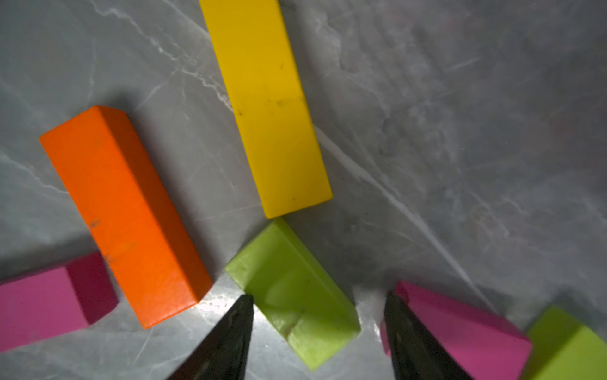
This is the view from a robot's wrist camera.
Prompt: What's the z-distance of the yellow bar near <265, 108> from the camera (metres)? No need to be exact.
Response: 0.09 m

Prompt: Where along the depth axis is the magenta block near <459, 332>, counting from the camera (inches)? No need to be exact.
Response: 4 in

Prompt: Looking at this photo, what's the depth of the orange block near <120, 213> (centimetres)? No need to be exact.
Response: 9 cm

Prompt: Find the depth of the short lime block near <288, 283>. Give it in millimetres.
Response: 93 mm

